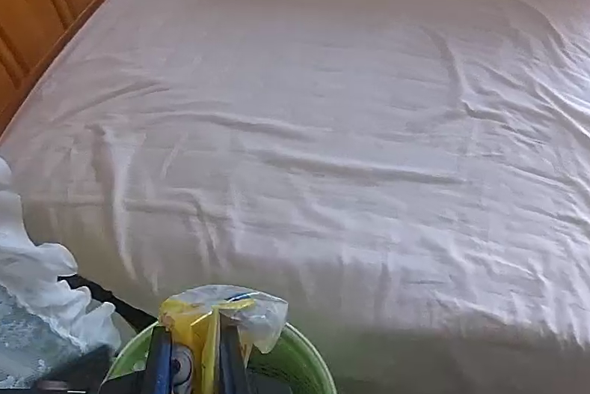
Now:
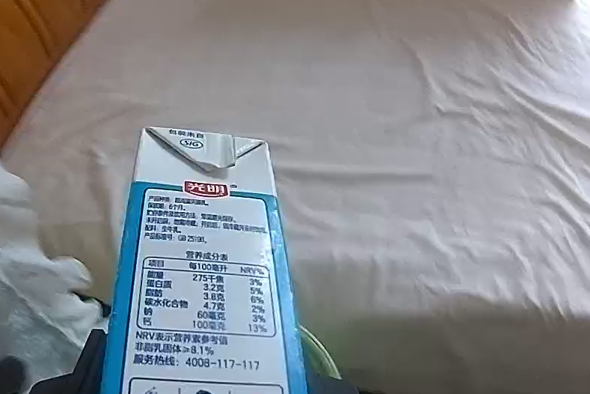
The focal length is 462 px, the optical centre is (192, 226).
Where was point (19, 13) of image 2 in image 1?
out of view
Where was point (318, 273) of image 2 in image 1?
[324, 275]
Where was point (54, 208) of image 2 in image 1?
[56, 185]
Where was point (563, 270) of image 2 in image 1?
[585, 296]
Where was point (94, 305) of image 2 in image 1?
[84, 292]
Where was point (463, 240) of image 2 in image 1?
[483, 253]
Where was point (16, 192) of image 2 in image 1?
out of view
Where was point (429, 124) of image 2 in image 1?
[457, 123]
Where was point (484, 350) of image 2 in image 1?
[493, 374]
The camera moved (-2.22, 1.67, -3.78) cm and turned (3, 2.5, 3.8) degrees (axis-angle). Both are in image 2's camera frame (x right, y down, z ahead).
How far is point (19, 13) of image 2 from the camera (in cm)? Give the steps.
In image 1: out of view, so can't triangulate
Depth ≈ 86.3 cm
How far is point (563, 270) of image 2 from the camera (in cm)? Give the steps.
In image 1: (585, 296)
Lens distortion: too large to triangulate
Depth ≈ 44.6 cm
